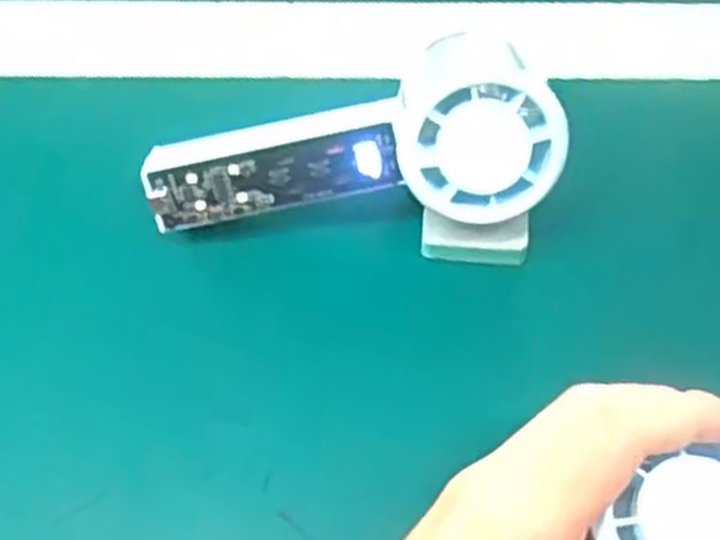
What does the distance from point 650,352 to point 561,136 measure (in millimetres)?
87

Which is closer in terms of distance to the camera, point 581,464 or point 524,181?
point 581,464

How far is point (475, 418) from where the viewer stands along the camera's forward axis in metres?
0.359

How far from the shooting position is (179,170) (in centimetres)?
35.7

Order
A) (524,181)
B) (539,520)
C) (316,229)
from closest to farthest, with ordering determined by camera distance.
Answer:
(539,520) < (524,181) < (316,229)

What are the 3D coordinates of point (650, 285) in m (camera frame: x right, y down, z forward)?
(0.108, 0.006, 0.363)

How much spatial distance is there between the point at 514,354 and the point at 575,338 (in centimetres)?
2.4

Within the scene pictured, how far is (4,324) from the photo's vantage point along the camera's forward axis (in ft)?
1.241

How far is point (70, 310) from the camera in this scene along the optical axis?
382 millimetres

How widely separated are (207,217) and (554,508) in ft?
0.567

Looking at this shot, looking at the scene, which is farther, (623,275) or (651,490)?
(623,275)

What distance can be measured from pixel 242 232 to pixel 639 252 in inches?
6.08

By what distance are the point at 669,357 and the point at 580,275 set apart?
0.143 feet

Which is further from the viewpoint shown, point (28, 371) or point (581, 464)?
point (28, 371)

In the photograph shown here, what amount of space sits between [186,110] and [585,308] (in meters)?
0.180

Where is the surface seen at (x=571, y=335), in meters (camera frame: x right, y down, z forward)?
(0.079, 0.024, 0.363)

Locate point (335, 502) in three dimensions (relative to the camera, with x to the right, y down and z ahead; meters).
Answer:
(-0.009, 0.082, 0.346)

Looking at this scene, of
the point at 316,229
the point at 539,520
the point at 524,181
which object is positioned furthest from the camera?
the point at 316,229

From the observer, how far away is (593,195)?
0.369m

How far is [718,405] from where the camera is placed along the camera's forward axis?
0.271 metres

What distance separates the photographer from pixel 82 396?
14.49 inches

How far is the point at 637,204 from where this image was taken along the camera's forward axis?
14.49 inches

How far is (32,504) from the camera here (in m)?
0.348
